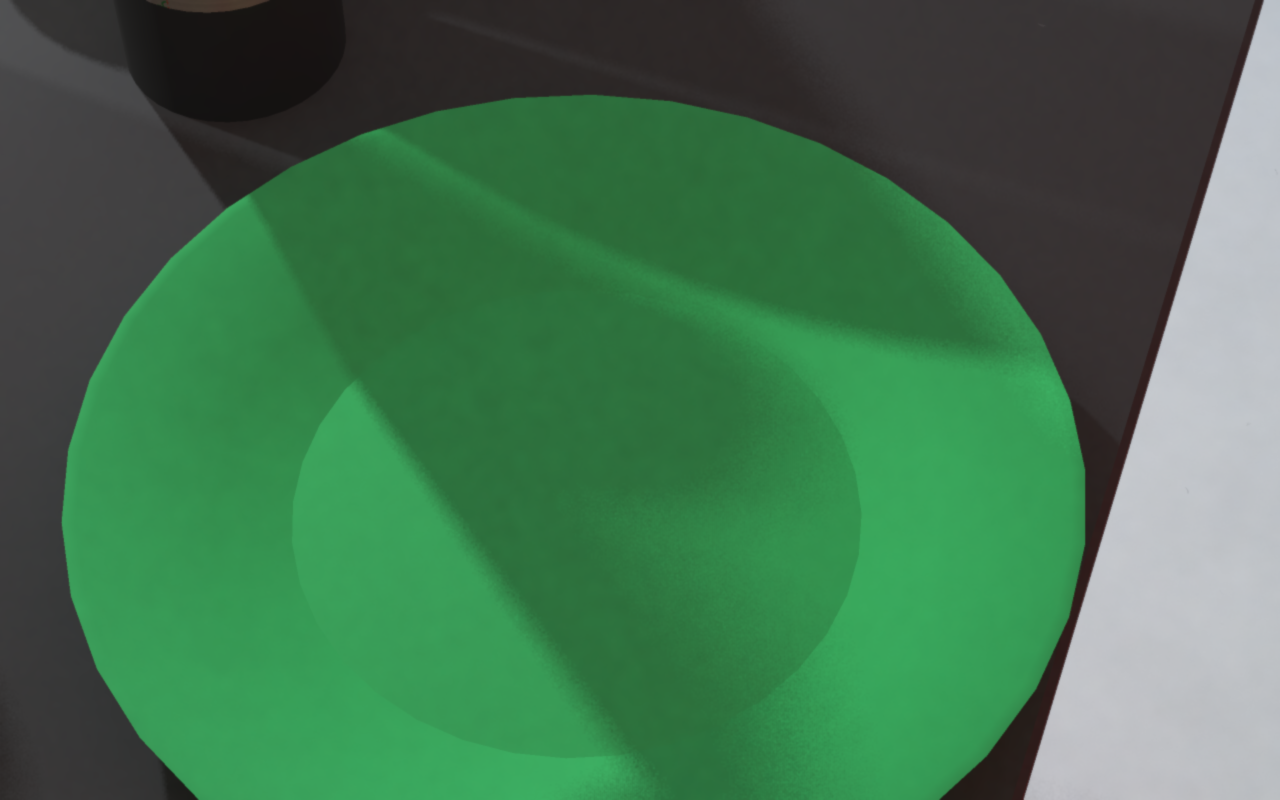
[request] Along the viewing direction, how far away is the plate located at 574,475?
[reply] 0.587 m
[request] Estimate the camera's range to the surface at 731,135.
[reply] 0.630 m
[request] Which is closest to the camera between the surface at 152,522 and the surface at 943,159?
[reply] The surface at 152,522
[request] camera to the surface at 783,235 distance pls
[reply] 0.621 m
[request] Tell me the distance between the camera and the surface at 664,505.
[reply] 0.582 m
